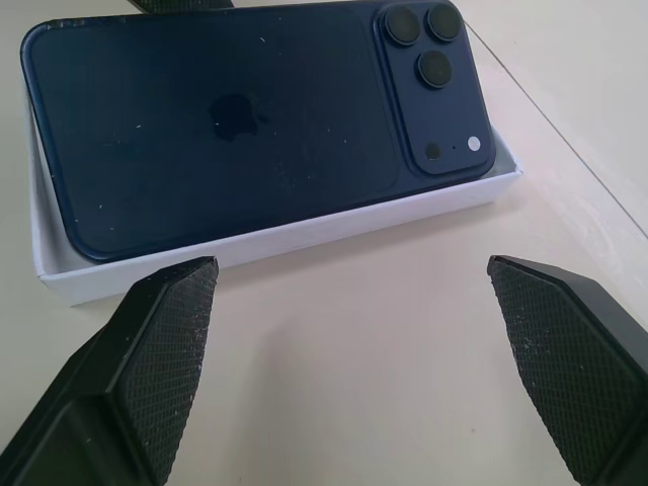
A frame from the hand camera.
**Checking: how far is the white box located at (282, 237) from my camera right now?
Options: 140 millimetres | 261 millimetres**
140 millimetres

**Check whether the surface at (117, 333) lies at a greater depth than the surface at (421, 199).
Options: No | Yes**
No

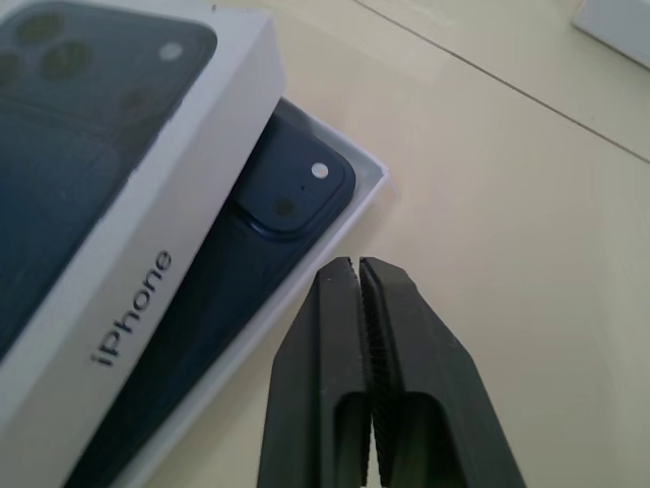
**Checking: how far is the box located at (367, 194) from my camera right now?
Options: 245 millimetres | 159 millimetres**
159 millimetres

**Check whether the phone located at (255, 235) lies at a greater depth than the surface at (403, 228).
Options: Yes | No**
No

